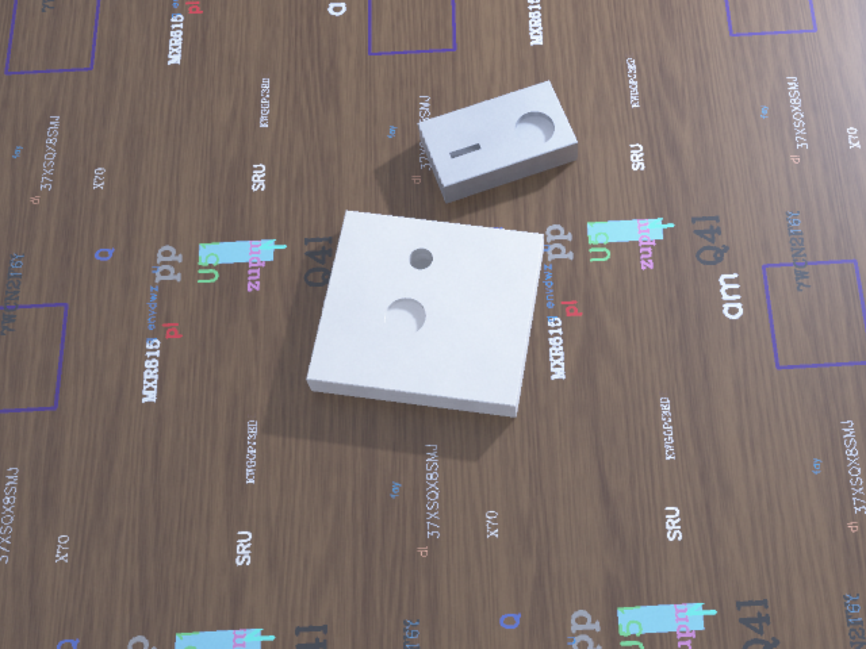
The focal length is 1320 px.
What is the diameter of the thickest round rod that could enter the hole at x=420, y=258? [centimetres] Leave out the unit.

1.3

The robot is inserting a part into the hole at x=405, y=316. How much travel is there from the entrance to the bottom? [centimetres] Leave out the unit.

0.4

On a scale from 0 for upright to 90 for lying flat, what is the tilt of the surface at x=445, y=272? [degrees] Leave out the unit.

90

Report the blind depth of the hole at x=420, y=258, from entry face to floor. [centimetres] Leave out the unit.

1.2

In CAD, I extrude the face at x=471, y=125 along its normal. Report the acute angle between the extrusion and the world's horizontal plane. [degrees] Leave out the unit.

90

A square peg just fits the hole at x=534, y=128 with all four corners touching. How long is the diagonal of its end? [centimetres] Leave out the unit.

2.2

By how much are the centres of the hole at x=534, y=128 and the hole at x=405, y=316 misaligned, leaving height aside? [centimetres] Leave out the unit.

13.0

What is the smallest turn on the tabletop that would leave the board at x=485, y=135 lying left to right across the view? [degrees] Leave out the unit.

19

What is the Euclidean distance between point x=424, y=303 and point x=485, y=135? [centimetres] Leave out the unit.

10.4

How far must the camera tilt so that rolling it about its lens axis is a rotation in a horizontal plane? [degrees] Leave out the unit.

25

